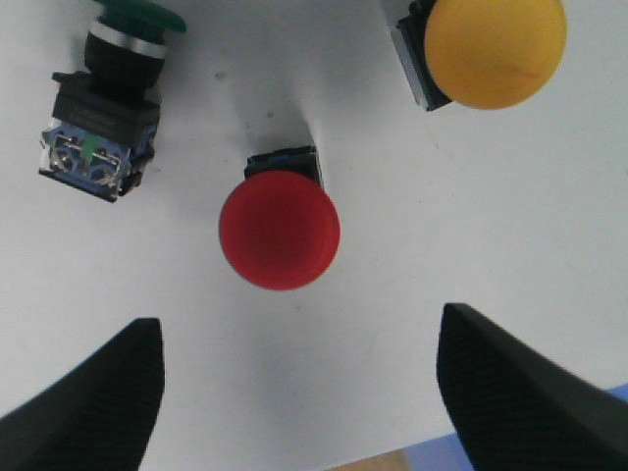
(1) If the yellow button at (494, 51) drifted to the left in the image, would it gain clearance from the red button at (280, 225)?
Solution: no
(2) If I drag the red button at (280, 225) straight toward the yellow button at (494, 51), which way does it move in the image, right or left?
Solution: right
